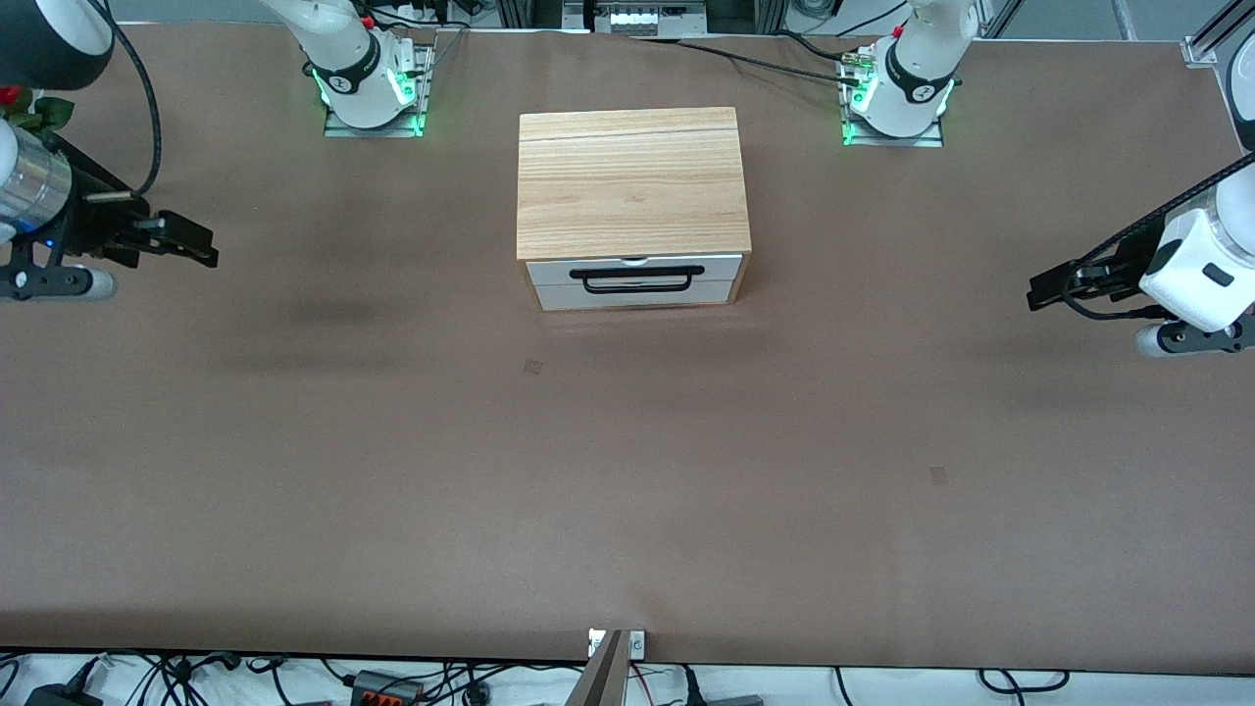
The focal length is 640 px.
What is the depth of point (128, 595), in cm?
98.9
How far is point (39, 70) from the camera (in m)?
0.456
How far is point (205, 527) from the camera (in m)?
1.021
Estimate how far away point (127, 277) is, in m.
1.172
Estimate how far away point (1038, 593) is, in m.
0.988
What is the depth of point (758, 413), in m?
1.084
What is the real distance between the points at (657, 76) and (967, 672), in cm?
118.3
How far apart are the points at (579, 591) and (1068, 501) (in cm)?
79.8
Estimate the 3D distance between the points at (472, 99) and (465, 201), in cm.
23.4
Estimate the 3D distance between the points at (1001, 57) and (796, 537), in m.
1.086
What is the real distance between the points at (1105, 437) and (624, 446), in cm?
80.5
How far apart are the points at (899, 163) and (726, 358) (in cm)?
53.3
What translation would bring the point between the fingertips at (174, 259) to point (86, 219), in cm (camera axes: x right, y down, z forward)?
2.7, -1.4, -14.9
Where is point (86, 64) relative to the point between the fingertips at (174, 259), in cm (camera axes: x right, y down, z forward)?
11.3, -10.9, -25.0
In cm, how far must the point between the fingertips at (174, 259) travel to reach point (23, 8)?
33.8
